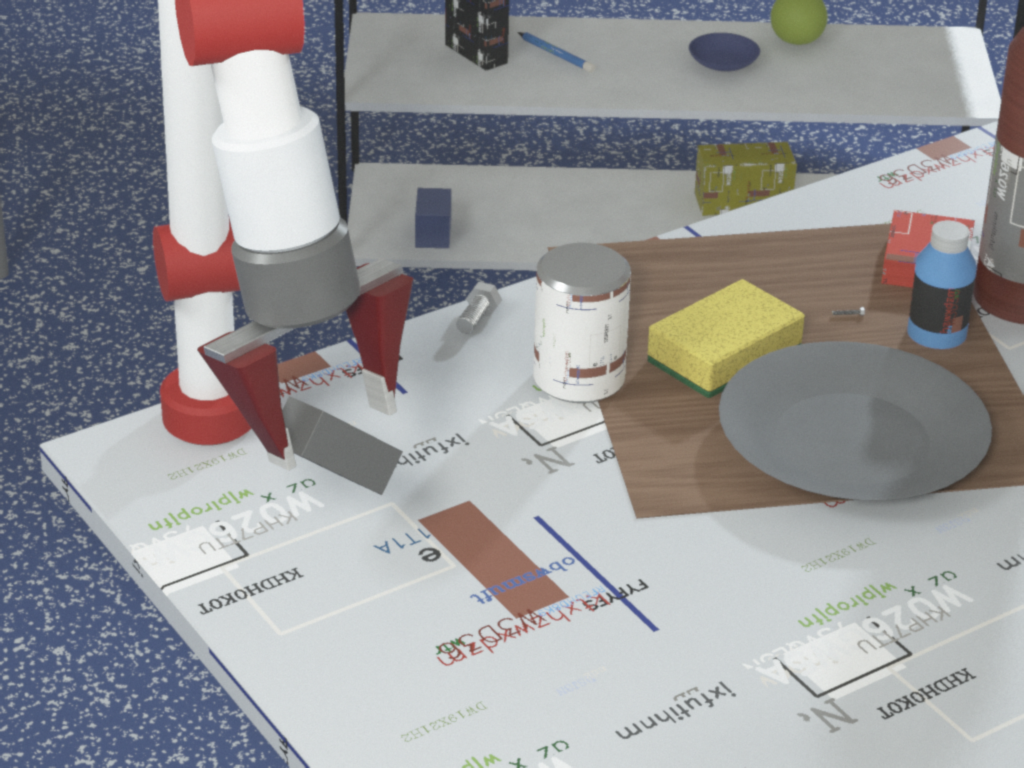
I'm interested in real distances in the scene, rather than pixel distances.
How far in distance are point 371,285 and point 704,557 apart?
18.59 inches

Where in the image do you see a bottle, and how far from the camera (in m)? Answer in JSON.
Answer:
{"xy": [943, 288], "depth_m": 2.132}

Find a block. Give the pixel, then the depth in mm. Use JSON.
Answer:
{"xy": [339, 446], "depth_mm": 1573}

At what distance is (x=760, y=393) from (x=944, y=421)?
0.480ft

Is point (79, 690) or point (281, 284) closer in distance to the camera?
point (281, 284)

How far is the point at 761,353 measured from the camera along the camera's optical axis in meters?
2.12

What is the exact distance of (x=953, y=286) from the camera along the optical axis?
2.13m

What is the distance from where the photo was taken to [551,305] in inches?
80.50

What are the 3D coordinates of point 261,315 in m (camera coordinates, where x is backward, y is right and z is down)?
(-1.523, -0.146, -0.040)

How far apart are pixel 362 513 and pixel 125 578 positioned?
1138 mm

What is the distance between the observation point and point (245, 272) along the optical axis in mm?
1515

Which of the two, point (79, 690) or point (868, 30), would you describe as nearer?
point (79, 690)

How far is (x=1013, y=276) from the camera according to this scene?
2180 mm

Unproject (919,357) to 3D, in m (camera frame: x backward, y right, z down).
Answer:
(-2.112, 0.329, -0.021)

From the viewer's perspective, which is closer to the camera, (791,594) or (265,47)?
(265,47)

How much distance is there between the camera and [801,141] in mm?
3926

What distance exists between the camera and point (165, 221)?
3701 mm

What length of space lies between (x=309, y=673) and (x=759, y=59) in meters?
1.95

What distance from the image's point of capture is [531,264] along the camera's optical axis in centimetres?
361.1
